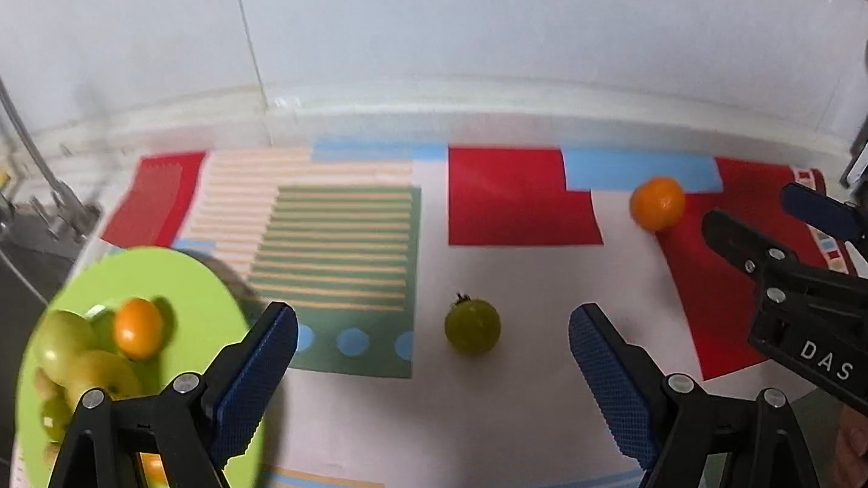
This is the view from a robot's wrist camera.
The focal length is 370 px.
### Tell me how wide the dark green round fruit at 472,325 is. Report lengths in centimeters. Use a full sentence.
The width of the dark green round fruit at 472,325 is 2.9cm.

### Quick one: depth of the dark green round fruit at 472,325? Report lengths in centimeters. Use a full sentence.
In this image, the depth of the dark green round fruit at 472,325 is roughly 17.6cm.

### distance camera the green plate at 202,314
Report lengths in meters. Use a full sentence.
From the viewpoint of this photo, the green plate at 202,314 is 0.180m away.

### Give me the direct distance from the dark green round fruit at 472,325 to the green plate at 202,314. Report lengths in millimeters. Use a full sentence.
As the crow flies, the dark green round fruit at 472,325 to the green plate at 202,314 is 153mm.

